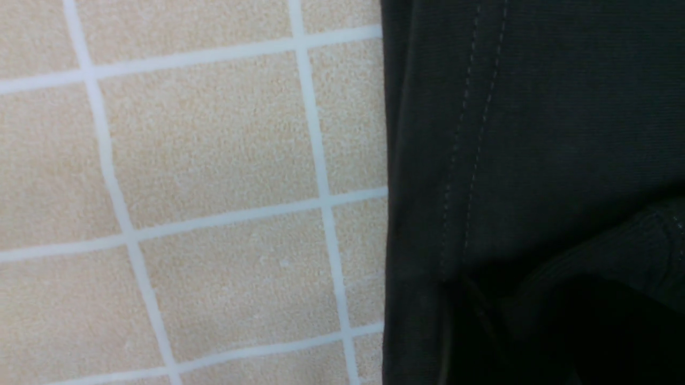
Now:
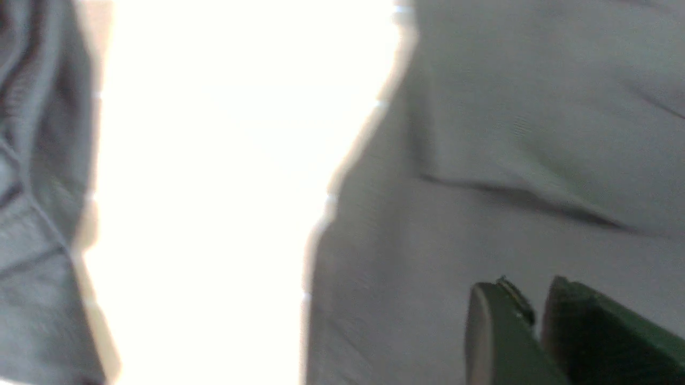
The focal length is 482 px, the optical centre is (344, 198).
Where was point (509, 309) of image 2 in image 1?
on the gripper
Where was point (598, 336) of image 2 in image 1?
on the gripper
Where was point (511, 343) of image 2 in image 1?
on the gripper
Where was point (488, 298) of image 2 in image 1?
on the gripper
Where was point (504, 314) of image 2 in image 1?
on the gripper
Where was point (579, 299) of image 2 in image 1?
on the gripper
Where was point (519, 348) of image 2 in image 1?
on the gripper
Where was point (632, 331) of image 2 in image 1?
on the gripper
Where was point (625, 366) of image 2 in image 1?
on the gripper
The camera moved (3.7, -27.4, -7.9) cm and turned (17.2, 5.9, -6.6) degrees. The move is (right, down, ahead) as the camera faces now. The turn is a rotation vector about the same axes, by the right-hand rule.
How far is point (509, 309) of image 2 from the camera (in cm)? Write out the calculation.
Match in image 1: it moves with the camera, so can't triangulate
Depth ~ 10.0 cm
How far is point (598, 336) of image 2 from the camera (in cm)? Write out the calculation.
Match in image 1: it moves with the camera, so can't triangulate
Depth ~ 9.6 cm
